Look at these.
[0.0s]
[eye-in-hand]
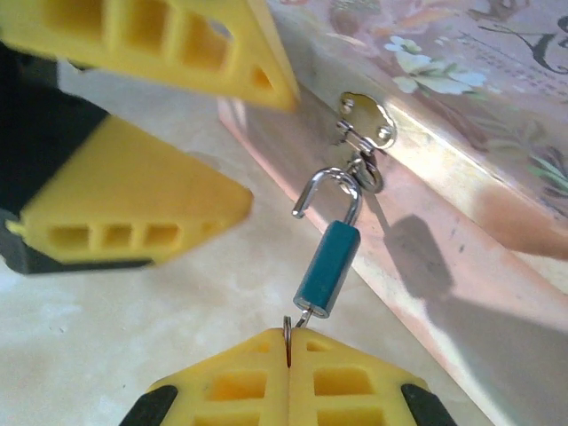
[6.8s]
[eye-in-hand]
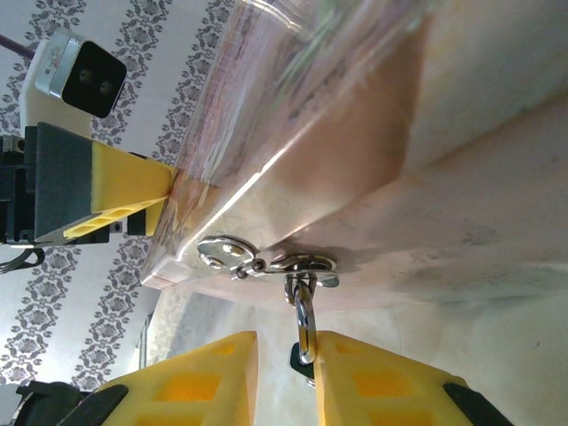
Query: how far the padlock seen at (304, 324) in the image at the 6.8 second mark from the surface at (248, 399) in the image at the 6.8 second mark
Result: About 2.3 cm
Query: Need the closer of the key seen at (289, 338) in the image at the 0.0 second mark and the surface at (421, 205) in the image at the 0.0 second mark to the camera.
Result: The key seen at (289, 338) in the image at the 0.0 second mark
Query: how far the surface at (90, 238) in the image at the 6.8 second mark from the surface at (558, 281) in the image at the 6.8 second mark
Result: About 24.1 cm
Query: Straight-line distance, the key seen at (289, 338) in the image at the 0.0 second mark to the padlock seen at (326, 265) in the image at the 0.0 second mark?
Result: About 2.4 cm
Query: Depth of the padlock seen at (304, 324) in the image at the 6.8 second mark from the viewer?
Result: About 8.8 cm
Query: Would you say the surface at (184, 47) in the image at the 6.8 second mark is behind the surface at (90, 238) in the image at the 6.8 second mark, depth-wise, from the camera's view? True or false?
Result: True
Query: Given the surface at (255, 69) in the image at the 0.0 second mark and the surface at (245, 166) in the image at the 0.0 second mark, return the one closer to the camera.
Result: The surface at (255, 69) in the image at the 0.0 second mark
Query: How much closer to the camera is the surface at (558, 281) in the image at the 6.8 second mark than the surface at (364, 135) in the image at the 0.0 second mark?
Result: 2.8 cm
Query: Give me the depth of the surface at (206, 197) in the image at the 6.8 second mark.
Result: About 8.9 cm
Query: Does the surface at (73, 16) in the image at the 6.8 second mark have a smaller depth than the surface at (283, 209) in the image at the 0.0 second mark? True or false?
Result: False
